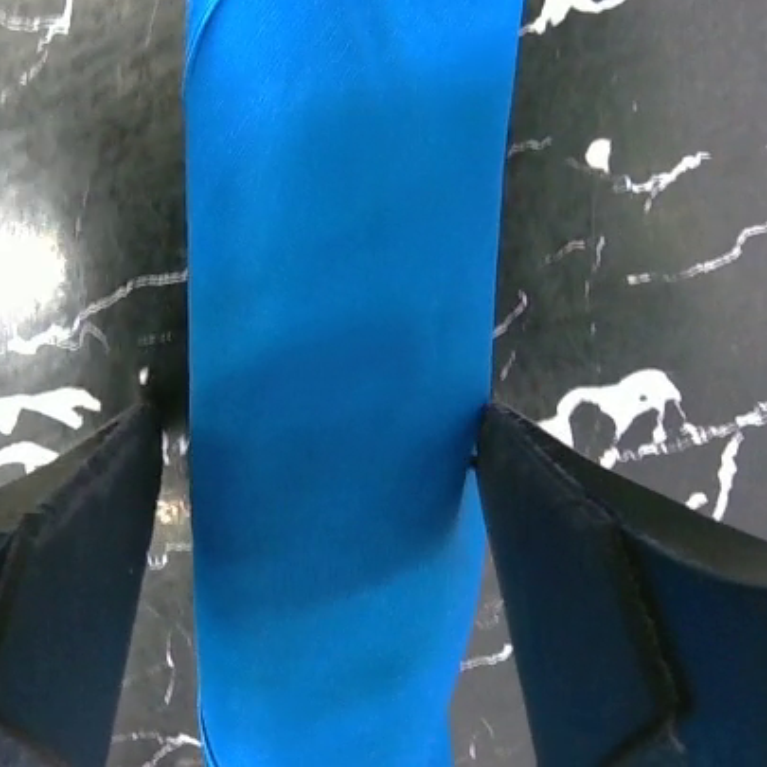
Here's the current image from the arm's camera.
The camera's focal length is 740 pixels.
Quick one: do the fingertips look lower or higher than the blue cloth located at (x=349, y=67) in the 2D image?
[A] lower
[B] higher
A
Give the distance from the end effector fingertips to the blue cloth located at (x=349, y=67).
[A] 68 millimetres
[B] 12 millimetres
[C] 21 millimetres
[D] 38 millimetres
A
